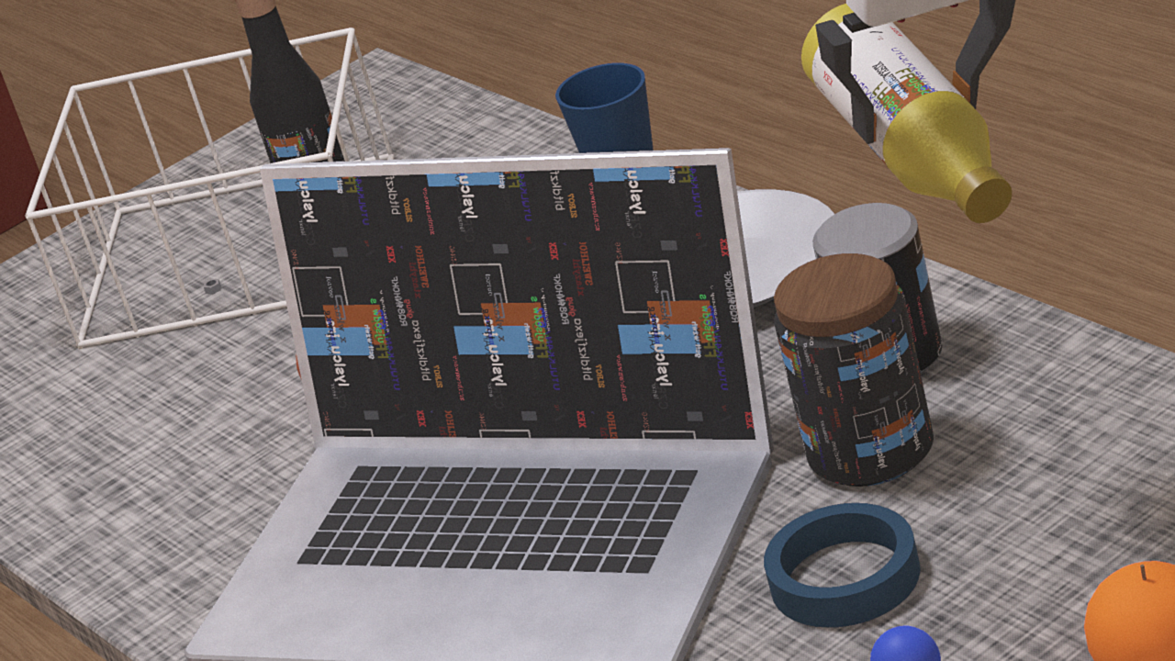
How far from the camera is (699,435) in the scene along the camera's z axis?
2.019 m

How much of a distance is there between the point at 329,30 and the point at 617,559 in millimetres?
2649

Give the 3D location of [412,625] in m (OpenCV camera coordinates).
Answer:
(-0.116, 0.195, 1.933)

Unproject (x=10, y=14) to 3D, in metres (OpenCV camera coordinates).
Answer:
(-0.955, -0.523, 4.830)

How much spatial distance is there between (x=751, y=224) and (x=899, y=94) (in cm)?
57.8

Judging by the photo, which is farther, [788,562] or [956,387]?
[956,387]

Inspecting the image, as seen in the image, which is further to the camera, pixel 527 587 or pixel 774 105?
pixel 774 105

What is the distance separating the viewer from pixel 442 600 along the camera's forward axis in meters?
1.949

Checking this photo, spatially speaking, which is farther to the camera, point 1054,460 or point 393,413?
point 393,413

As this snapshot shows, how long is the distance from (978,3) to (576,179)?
217.5 centimetres

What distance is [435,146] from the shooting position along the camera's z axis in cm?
252.3

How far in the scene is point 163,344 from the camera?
7.701 ft

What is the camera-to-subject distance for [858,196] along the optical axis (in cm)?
369.4

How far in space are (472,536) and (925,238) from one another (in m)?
1.667

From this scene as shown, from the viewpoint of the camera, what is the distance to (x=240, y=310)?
235.2 centimetres

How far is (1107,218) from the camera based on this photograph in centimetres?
351.1

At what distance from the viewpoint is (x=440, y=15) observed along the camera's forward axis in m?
4.435
